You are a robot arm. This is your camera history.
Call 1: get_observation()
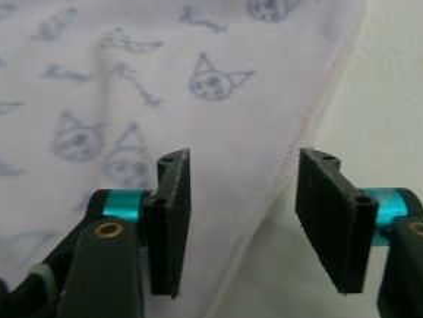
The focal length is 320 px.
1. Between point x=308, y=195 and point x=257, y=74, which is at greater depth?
Point x=257, y=74
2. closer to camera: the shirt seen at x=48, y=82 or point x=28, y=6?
The shirt seen at x=48, y=82
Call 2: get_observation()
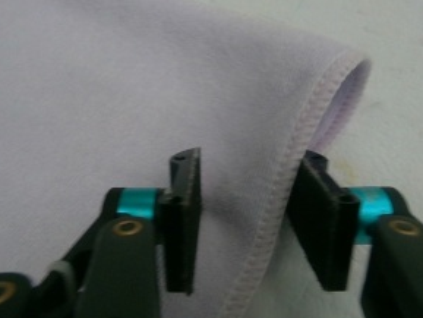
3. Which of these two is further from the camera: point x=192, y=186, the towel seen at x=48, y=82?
The towel seen at x=48, y=82
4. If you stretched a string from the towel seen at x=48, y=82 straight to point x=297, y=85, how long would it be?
Roughly 10.5 cm
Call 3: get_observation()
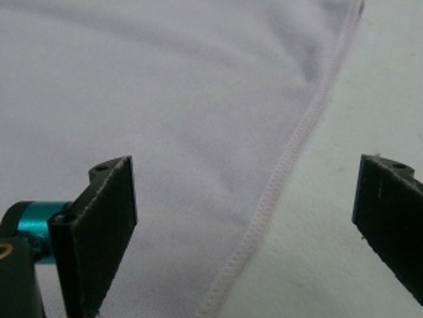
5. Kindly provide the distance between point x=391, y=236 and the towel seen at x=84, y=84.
Roughly 20.3 cm
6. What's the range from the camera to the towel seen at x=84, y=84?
Roughly 21.7 cm
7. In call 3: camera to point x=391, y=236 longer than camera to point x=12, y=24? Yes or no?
No
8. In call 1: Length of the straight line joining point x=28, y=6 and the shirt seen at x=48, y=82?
Roughly 7.2 cm
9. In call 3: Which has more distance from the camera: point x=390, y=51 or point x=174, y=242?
Point x=390, y=51
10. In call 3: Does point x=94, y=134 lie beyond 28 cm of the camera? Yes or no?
No
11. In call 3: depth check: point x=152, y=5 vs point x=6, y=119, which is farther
Point x=152, y=5
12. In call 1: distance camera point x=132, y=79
Roughly 15.4 cm
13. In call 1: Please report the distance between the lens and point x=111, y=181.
Roughly 11.7 cm
